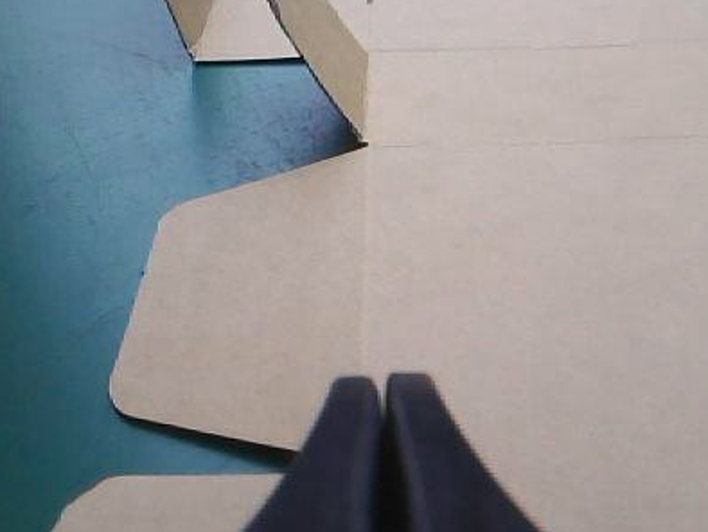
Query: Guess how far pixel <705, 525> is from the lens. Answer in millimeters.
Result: 286
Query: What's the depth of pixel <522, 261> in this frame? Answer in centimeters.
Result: 37.4
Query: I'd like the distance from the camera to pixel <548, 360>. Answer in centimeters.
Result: 33.6
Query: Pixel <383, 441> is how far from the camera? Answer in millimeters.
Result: 99
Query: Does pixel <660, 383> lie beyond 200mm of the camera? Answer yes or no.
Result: yes
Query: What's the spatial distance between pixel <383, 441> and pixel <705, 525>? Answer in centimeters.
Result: 22.4
